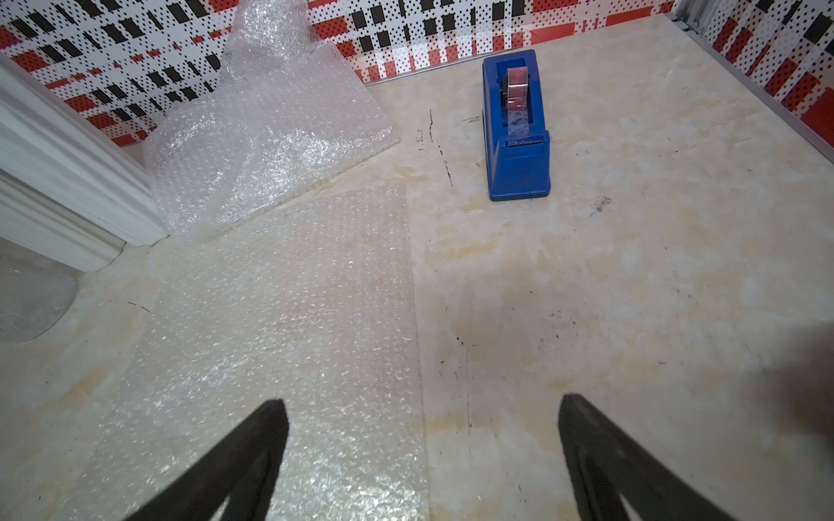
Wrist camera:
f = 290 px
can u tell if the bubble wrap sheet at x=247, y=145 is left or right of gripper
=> left
